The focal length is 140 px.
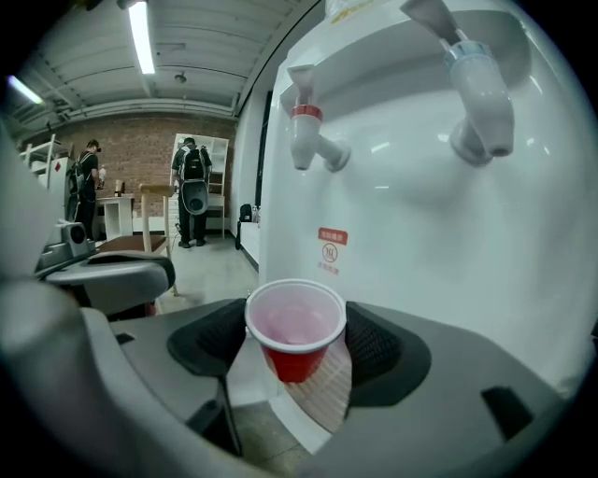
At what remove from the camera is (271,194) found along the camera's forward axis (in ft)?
0.524

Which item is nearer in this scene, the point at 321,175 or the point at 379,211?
the point at 379,211

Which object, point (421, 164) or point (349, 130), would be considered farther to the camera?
point (349, 130)

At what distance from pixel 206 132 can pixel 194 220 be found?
1905 mm

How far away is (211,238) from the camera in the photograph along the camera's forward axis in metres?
2.233

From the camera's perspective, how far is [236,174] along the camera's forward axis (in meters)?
2.055

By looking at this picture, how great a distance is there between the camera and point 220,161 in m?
2.311

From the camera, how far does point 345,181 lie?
0.118m

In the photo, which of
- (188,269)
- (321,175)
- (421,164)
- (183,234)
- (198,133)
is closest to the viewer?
(421,164)

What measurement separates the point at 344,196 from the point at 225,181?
9.827 feet

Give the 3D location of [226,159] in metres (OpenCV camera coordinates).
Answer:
(-1.423, -1.470, 2.394)

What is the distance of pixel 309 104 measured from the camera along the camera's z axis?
0.083 meters

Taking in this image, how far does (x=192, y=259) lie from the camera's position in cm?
135.1

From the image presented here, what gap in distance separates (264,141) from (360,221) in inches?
88.60

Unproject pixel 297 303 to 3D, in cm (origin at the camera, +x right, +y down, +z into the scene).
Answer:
(-0.1, 5.1, 9.8)

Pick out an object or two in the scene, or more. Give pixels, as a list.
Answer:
- red cup [294,329]

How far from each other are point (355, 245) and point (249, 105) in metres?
2.643

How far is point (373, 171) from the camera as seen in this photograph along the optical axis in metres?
0.097
